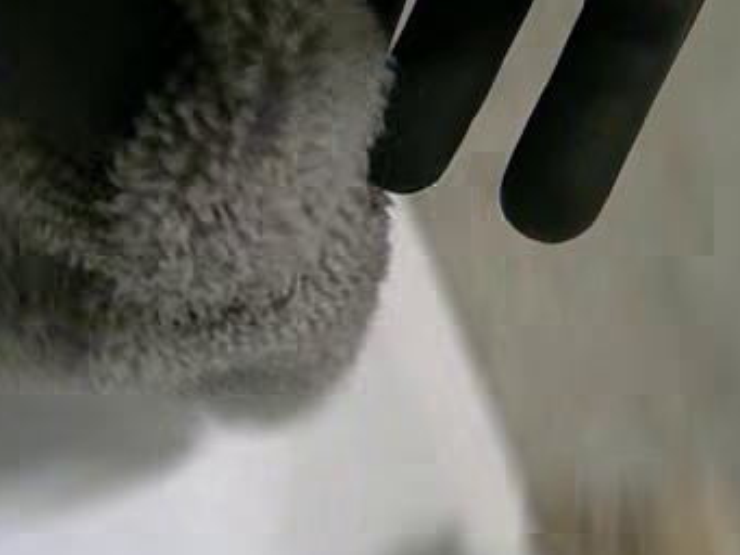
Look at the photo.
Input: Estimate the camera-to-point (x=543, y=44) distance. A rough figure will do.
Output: Roughly 0.63 m from the viewpoint.
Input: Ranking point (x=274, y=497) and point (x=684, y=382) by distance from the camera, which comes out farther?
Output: It's point (x=684, y=382).
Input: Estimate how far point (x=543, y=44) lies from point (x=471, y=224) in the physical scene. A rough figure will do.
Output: About 0.14 m apart.
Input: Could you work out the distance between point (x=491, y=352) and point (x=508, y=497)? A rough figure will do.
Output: Somewhere around 0.11 m.
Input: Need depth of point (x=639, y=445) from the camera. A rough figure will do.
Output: It's roughly 0.65 m from the lens.
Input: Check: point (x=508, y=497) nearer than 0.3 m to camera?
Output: No
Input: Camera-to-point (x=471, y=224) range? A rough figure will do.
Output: I'd estimate 0.67 m.
